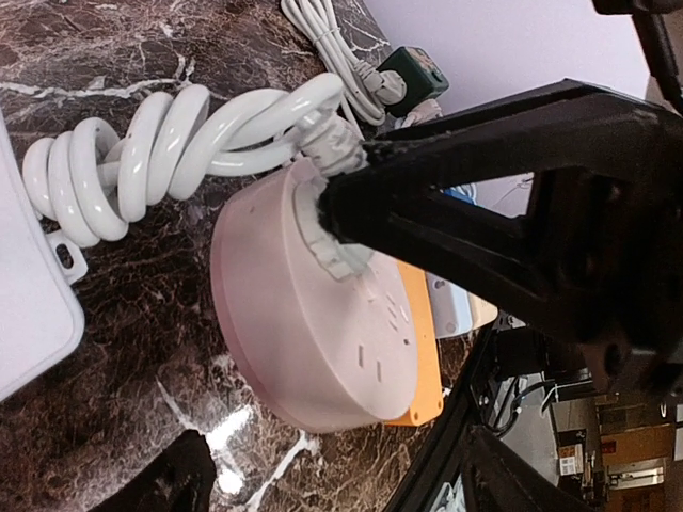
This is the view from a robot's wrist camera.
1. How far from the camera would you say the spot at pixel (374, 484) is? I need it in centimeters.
Approx. 22.8 cm.
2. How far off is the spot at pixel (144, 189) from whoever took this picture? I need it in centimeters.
Approx. 7.7 cm.
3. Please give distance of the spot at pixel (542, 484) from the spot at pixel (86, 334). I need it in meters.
Approx. 0.167 m.
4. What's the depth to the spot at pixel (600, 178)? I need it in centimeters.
Approx. 6.9 cm.
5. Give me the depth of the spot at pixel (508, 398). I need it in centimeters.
Approx. 42.6 cm.
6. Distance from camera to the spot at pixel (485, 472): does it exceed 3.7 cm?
Yes.
